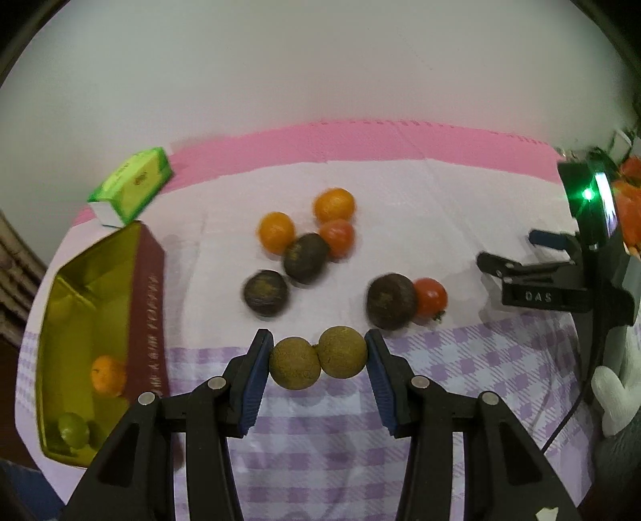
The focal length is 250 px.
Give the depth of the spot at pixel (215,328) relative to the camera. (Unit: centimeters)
Approx. 18.4 centimeters
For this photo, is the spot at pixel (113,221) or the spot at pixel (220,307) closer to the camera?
The spot at pixel (220,307)
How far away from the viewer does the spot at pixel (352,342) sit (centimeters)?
Approx. 10.6 centimeters
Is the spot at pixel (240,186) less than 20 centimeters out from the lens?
No
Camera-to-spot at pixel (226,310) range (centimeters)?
Approx. 19.3 centimeters
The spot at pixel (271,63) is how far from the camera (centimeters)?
Approx. 29.3 centimeters
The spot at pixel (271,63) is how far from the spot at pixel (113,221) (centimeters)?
Approx. 35.8 centimeters
